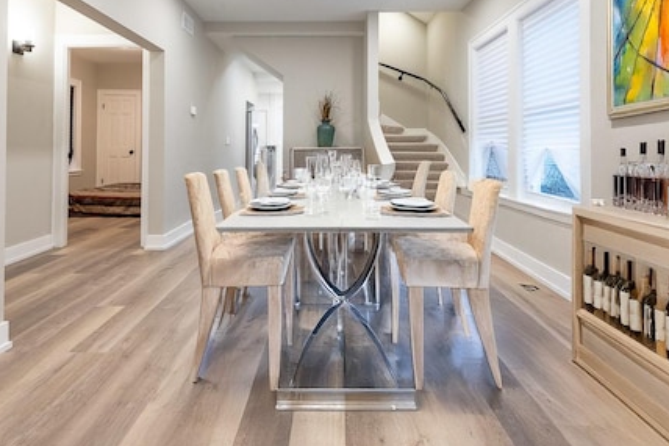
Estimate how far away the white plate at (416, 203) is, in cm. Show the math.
Edge pixels: (389, 203), (437, 206)
Actual size ≈ 22.7 cm
Size in the image = √((437 − 389)² + (206 − 203)²) = 48 px
Focal length ≈ 460 px
Depth = focal length × actual size / size in the image = 460 × 22.7 / 48 = 217.5 cm
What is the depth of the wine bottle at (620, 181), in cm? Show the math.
Edge pixels: (622, 147), (620, 207)
Actual size ≈ 30.0 cm
Size in the image = √((622 − 620)² + (207 − 147)²) = 60 px
Depth = focal length × actual size / size in the image = 460 × 30.0 / 60 = 230.0 cm
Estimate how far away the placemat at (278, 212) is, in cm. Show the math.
Edge pixels: (241, 211), (304, 209)
Actual size ≈ 29.8 cm
Size in the image = √((304 − 241)² + (211 − 209)²) = 63 px
Depth = focal length × actual size / size in the image = 460 × 29.8 / 63 = 217.6 cm
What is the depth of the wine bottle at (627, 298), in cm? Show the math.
Edge pixels: (629, 260), (624, 328)
Actual size ≈ 28.2 cm
Size in the image = √((629 − 624)² + (328 − 260)²) = 68 px
Depth = focal length × actual size / size in the image = 460 × 28.2 / 68 = 190.8 cm
